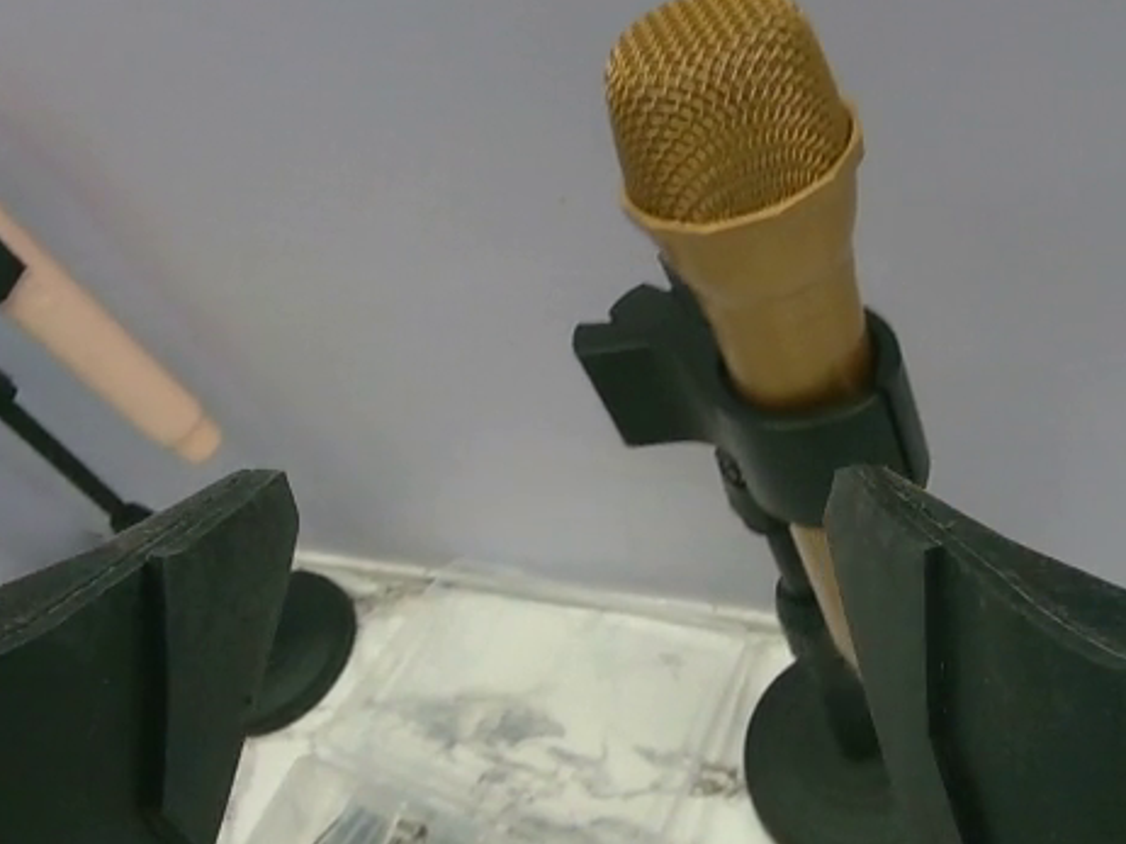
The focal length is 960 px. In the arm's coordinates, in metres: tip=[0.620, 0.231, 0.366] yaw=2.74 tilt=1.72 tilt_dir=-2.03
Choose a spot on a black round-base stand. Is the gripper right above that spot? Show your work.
Black round-base stand: pixel (820, 799)
Spot straight below the gripper: below the image
Error right in the image: about 0.000 m
Error up in the image: about 0.091 m
Image right, in the arm's axes = (cos(yaw), sin(yaw)) = (cos(2.74), sin(2.74)) = (-0.920, 0.391)
Image up, in the arm's axes = (-sin(yaw), cos(yaw)) = (-0.391, -0.920)
Move = error right * image right + error up * image up = 0.000 * (-0.920, 0.391) + 0.091 * (-0.391, -0.920) = (-0.036, -0.084) m
New position = tip + move = (0.620, 0.231) + (-0.036, -0.084) = (0.584, 0.147) m
Distance to move = sqrt((-0.036)^2 + (-0.084)^2) = 0.091 m
Lined up (within 0.02 m)? 0.091 >= 0.02, so no
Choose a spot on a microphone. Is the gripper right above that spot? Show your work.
Microphone: pixel (733, 125)
Spot straight below the gripper: below the image
Error right in the image: about 0.040 m
Error up in the image: about 0.054 m
Image right, in the arm's axes = (cos(yaw), sin(yaw)) = (cos(2.74), sin(2.74)) = (-0.920, 0.391)
Image up, in the arm's axes = (-sin(yaw), cos(yaw)) = (-0.391, -0.920)
Move = error right * image right + error up * image up = 0.040 * (-0.920, 0.391) + 0.054 * (-0.391, -0.920) = (-0.058, -0.034) m
New position = tip + move = (0.620, 0.231) + (-0.058, -0.034) = (0.562, 0.197) m
Distance to move = sqrt((-0.058)^2 + (-0.034)^2) = 0.067 m
Lined up (within 0.02 m)? 0.067 >= 0.02, so no
